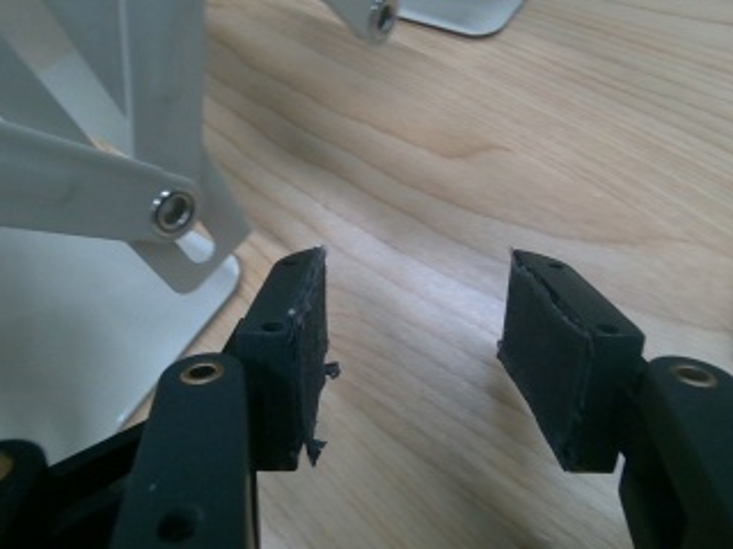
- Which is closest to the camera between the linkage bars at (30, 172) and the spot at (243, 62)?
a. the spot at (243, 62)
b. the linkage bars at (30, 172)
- b.
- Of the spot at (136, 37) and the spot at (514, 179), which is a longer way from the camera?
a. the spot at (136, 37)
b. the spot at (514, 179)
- b.
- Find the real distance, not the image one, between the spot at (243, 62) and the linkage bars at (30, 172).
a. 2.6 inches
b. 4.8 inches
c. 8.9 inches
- b.
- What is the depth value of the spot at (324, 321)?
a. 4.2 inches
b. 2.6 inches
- a.
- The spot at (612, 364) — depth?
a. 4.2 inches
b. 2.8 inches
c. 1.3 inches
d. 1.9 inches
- b.
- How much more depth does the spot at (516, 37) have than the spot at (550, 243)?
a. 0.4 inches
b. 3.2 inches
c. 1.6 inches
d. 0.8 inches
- c.
